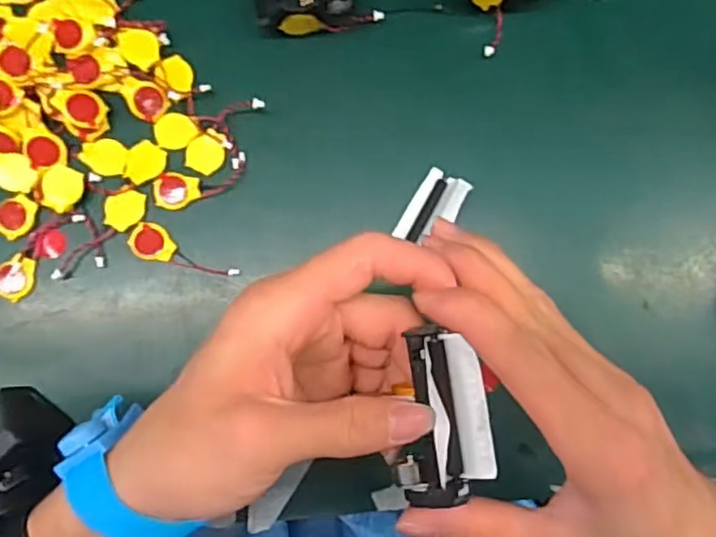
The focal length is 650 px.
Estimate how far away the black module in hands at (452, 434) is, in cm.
24.6
